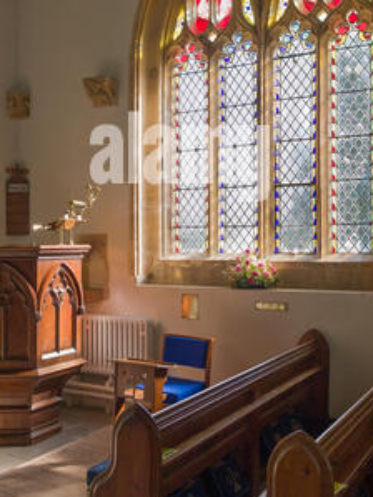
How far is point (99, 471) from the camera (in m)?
3.532
